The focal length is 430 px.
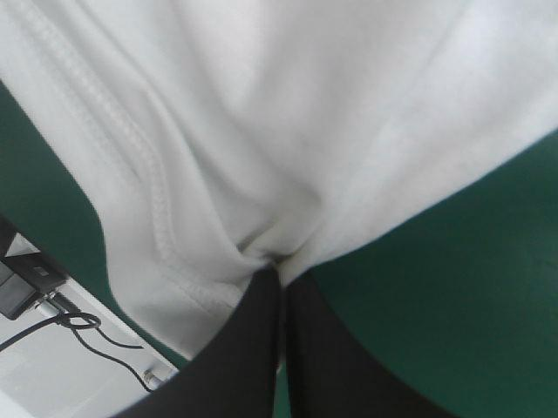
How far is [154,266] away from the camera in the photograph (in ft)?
0.420

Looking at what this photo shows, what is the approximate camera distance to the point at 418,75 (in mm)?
88

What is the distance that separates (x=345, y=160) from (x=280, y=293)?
3.6 cm

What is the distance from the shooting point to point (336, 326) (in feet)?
0.291

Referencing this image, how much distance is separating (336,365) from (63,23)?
0.100 meters

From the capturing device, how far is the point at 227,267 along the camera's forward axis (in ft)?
0.395

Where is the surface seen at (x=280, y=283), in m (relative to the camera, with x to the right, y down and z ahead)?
(0.001, 0.024, 0.109)

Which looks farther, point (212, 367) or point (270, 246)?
point (270, 246)

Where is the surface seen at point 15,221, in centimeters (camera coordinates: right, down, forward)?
(-9.3, 1.2, 15.4)

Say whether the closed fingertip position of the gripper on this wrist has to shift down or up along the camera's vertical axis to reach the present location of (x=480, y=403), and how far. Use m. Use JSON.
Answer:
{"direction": "down", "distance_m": 0.028}

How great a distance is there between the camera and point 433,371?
12.2 centimetres

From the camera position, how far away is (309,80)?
3.78 inches

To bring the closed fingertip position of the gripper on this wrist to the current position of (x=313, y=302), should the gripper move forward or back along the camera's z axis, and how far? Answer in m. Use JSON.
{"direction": "back", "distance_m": 0.024}

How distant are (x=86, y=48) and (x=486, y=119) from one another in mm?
95

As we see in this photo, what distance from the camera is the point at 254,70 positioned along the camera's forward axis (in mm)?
98

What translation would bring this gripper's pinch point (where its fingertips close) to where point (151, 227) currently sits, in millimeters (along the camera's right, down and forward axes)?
(-38, -21, 1)

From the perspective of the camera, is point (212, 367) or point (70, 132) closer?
point (212, 367)

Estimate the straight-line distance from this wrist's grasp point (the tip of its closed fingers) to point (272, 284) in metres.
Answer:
0.017

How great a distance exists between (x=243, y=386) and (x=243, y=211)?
5.5 centimetres

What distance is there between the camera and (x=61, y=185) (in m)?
0.137

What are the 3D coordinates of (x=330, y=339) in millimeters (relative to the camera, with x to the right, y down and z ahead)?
(10, 29, 84)

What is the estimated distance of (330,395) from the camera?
6.4 cm

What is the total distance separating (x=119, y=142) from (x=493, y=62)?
91mm

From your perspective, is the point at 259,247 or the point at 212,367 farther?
the point at 259,247
